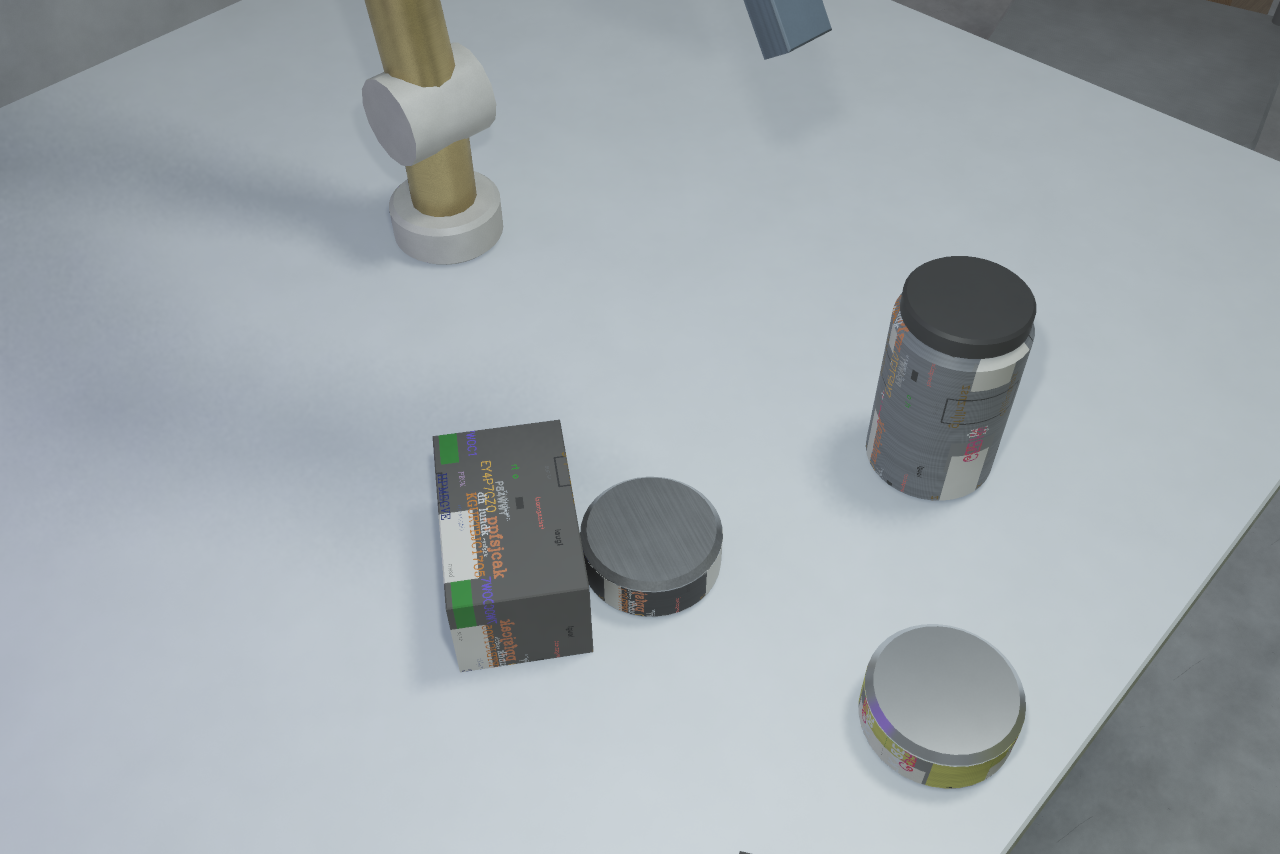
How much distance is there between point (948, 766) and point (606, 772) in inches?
7.05

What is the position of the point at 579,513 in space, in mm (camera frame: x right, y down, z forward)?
(-38, 55, 765)

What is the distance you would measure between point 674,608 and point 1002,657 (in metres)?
0.185

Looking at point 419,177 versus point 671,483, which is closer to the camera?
point 671,483

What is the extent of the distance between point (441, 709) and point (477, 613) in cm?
6.8

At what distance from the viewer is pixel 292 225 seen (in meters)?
0.960

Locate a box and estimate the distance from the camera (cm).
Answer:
(511, 546), 66.7 cm

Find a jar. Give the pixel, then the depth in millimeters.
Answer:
(949, 376), 682 millimeters

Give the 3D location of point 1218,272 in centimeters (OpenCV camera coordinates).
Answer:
(44.0, -11.7, 91.6)

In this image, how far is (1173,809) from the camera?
1.561 meters

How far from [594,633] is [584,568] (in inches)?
2.61

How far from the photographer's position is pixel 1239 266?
0.921 m

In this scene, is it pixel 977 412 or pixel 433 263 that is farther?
pixel 433 263

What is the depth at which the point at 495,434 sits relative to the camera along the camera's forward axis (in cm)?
72.2

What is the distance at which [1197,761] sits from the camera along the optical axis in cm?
160.5

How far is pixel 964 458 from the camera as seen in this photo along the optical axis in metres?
0.734

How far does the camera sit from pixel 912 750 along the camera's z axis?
0.621m

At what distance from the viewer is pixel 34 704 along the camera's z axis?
677 millimetres

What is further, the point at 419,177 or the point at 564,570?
the point at 419,177
